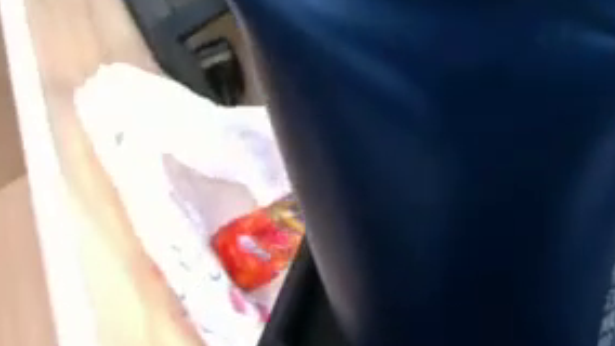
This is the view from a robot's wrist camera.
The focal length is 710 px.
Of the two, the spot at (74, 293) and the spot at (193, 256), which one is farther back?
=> the spot at (193, 256)
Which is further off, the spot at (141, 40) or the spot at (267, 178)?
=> the spot at (141, 40)
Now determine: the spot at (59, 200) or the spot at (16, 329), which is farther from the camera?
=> the spot at (16, 329)
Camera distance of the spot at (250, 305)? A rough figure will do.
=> roughly 63 centimeters
